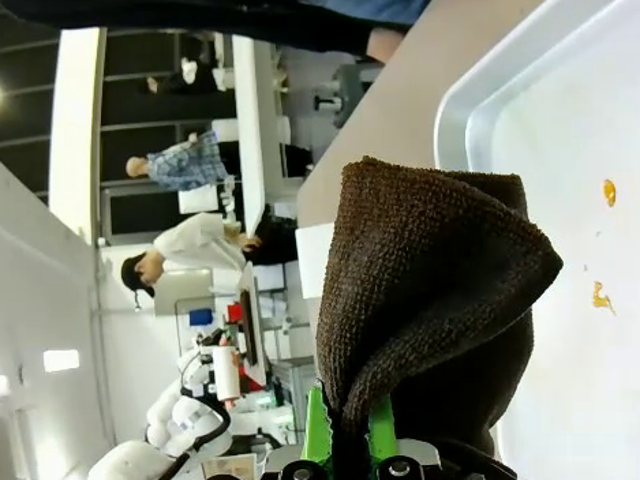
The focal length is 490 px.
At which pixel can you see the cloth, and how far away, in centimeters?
(427, 287), 13.3 centimeters

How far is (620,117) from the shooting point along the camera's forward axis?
0.834 feet

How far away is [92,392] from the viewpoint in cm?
439.8

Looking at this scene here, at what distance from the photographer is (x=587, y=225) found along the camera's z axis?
0.293 meters

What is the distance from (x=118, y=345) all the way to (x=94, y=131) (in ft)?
7.387

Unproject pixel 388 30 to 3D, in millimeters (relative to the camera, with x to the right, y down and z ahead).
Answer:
(101, -318, 707)

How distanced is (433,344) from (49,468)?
392.8cm

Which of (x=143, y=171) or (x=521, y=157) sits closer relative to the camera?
(x=521, y=157)

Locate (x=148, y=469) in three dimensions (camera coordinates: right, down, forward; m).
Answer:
(-0.395, 0.517, 1.006)

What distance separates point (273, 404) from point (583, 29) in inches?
99.07

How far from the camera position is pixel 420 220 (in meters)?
0.129

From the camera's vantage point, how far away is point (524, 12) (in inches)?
12.97

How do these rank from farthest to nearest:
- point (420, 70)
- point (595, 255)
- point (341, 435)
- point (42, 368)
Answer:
point (42, 368) → point (420, 70) → point (595, 255) → point (341, 435)

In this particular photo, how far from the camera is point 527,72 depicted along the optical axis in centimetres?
33.8

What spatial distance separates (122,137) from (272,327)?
3393 mm

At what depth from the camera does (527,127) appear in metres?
0.347

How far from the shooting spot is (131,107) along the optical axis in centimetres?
507.2

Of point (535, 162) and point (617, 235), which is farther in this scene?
point (535, 162)
